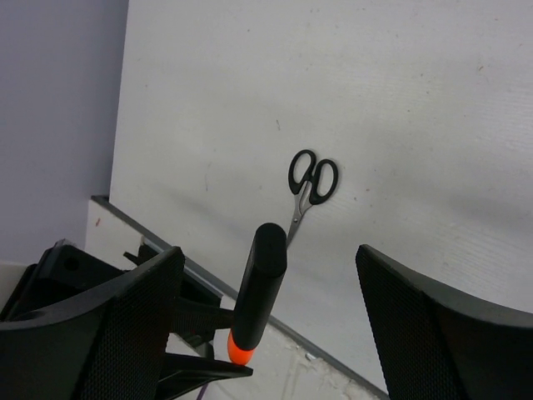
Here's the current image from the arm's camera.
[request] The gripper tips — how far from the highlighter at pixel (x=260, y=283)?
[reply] 3.1 centimeters
